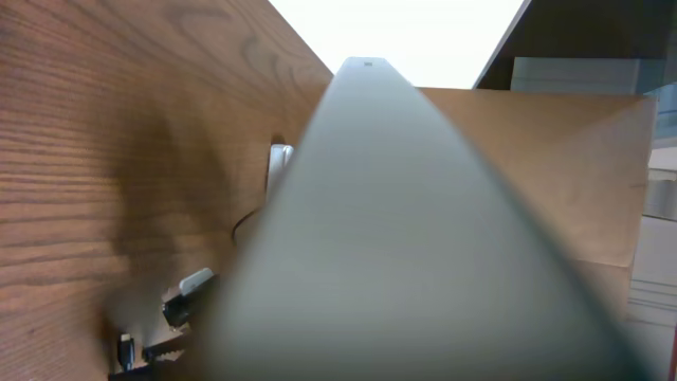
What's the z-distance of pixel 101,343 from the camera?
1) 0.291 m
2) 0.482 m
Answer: 1
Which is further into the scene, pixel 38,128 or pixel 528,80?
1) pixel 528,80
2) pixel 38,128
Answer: 1
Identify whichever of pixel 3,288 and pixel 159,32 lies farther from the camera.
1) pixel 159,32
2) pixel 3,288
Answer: 1
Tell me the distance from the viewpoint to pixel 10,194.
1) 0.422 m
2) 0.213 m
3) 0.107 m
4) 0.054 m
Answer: 2
